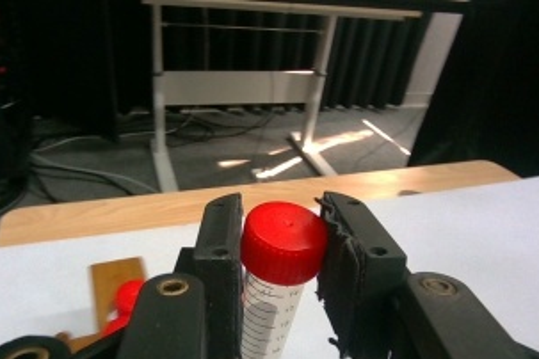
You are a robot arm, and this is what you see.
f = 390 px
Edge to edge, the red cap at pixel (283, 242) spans 0.02 meters.
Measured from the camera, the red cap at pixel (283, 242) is 0.09 meters away.
